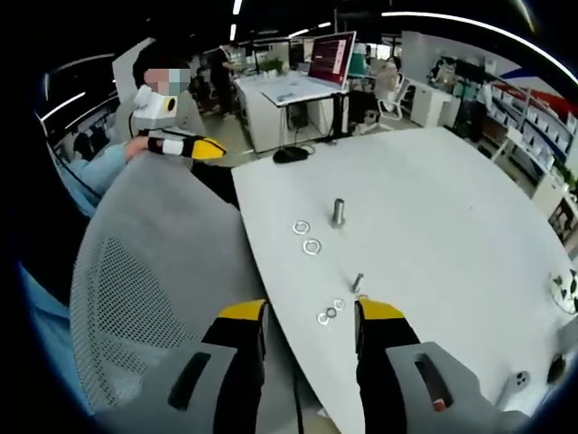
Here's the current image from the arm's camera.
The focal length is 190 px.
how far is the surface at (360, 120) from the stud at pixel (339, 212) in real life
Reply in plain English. The distance from the stud at pixel (339, 212) to the surface at (360, 120) is 241.2 centimeters.
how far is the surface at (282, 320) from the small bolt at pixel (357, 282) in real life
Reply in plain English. The distance from the small bolt at pixel (357, 282) to the surface at (282, 320) is 13.5 centimeters.
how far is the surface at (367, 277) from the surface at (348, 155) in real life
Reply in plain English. The distance from the surface at (348, 155) to the surface at (367, 277) is 42.2 centimeters.
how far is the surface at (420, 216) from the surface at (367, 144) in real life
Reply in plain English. The distance from the surface at (367, 144) to the surface at (420, 216) is 37.2 centimeters.
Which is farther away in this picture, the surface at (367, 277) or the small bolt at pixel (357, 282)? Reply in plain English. Out of the surface at (367, 277) and the small bolt at pixel (357, 282), the one further from the camera is the surface at (367, 277).
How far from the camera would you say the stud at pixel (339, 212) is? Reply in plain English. The estimated depth of the stud at pixel (339, 212) from the camera is 36.9 centimeters.
